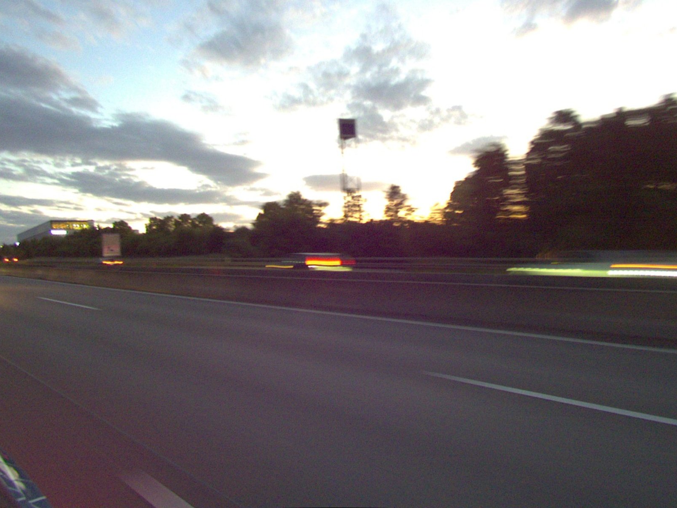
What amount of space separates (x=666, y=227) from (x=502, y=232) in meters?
10.5

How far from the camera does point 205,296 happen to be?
1622 cm

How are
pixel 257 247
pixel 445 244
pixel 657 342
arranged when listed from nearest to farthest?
pixel 657 342
pixel 445 244
pixel 257 247

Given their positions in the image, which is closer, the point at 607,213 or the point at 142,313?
the point at 142,313

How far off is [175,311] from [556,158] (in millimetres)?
29521

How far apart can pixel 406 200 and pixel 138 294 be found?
199 ft

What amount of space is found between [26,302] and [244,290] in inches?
341

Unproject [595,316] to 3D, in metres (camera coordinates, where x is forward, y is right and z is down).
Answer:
(7.76, 4.72, 1.11)

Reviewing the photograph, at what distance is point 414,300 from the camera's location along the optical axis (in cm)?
1028

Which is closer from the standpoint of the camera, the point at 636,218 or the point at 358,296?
the point at 358,296

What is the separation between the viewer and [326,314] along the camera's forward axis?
36.4ft

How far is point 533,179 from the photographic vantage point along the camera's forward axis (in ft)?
103

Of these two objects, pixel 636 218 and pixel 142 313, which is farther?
pixel 636 218

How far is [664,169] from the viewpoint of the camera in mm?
28265

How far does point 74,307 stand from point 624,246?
107ft

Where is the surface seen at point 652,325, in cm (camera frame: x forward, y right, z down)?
(715, 530, 117)

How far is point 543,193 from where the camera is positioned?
31.9m

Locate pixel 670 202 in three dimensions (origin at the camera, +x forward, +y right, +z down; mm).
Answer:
(26515, 20806, -3108)

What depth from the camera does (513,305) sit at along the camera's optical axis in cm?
871

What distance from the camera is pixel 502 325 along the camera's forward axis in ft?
28.6

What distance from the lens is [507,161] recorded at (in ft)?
111

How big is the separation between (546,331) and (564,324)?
0.33 meters

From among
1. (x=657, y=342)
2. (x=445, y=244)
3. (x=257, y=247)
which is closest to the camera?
(x=657, y=342)
